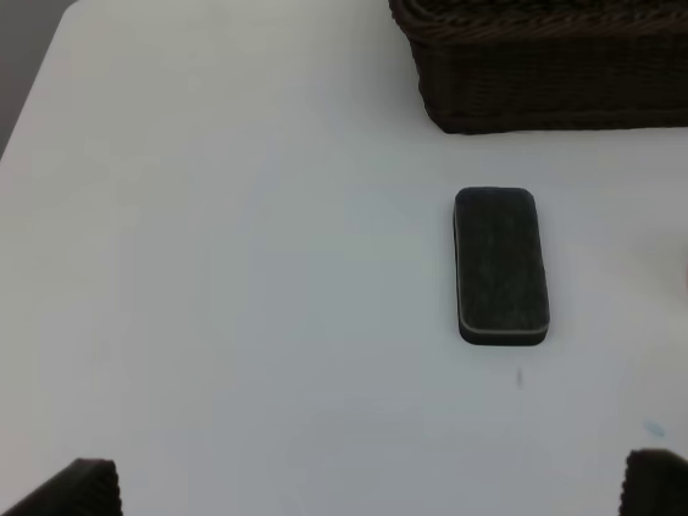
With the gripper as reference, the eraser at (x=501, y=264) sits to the right.
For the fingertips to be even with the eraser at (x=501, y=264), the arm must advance 309mm.
